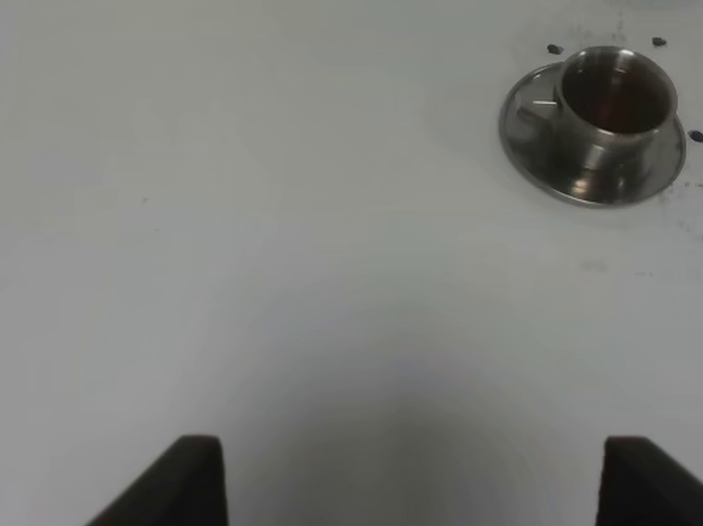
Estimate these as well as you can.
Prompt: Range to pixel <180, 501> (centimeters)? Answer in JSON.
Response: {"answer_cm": 10.0}

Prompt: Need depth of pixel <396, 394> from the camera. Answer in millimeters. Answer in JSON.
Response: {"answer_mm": 367}

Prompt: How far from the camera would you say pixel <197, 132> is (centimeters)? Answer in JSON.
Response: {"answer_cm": 43.6}

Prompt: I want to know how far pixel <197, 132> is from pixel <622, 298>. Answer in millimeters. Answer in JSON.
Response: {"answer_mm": 225}

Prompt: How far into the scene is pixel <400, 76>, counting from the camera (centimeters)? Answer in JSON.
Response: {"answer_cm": 46.4}

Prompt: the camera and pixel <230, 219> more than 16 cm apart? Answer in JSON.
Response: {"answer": true}

